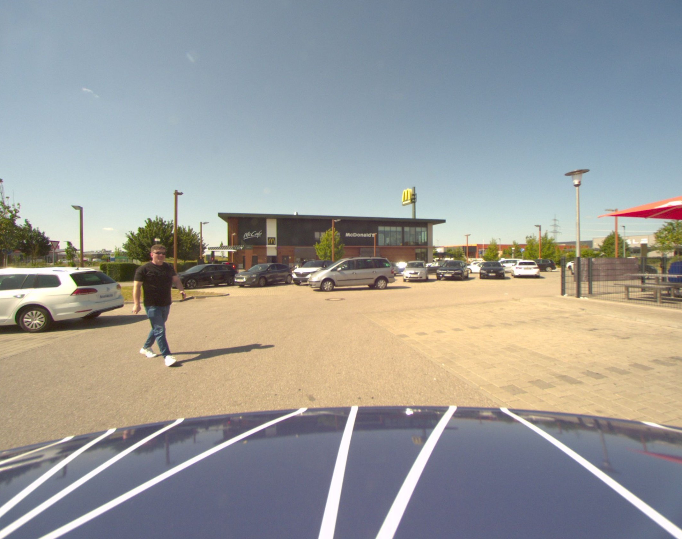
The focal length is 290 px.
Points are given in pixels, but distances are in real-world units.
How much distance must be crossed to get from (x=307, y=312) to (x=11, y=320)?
6.75 meters

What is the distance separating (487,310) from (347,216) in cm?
4385

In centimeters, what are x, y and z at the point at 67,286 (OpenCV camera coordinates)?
(-649, 39, 728)

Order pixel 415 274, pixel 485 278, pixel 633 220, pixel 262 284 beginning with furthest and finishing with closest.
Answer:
1. pixel 485 278
2. pixel 415 274
3. pixel 262 284
4. pixel 633 220

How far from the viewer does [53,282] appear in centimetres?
719

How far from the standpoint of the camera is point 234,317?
344 inches

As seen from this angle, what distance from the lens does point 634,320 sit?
611 centimetres

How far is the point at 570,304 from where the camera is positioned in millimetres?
8411

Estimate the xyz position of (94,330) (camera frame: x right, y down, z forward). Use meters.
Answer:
(-6.27, 1.54, 7.81)

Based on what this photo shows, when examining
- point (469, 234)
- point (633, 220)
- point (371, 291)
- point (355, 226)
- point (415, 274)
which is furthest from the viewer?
point (355, 226)

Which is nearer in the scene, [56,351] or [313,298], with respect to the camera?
[56,351]

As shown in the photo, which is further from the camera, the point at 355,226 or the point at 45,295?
the point at 355,226

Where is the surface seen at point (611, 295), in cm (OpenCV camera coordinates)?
(1081, 102, 1109)

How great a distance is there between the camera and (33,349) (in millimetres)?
6306

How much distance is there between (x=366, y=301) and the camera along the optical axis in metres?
11.1

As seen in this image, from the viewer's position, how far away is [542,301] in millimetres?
8965

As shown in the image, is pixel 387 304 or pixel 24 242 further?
pixel 24 242

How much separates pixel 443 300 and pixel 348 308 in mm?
3654

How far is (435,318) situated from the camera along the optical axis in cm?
750

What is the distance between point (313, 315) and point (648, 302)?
10.3m

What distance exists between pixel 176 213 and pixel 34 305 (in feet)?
42.4

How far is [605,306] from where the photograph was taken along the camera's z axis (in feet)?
26.0

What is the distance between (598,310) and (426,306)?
4.47m
